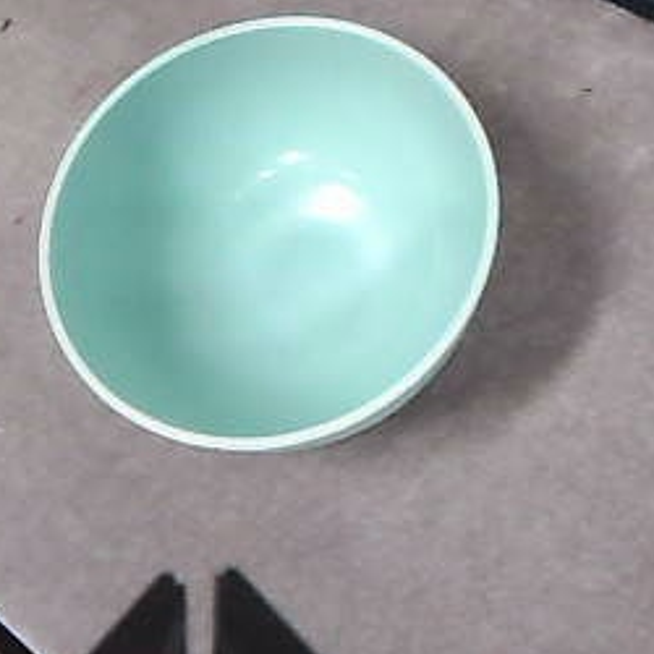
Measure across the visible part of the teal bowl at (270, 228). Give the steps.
Physical span ~ 12.4 cm
Opposite edges: (37, 235), (498, 235)
Span in pixels = 498 - 37 = 461 px
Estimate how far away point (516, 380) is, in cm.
32.6
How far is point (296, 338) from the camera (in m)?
0.34
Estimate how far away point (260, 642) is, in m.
0.10
